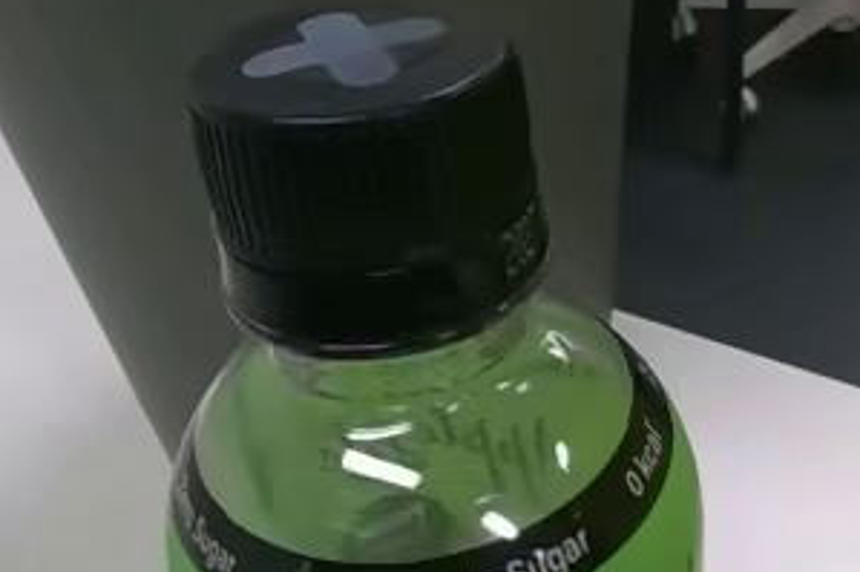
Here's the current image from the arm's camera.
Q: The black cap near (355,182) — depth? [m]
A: 0.092
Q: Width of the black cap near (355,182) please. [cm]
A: 2.9
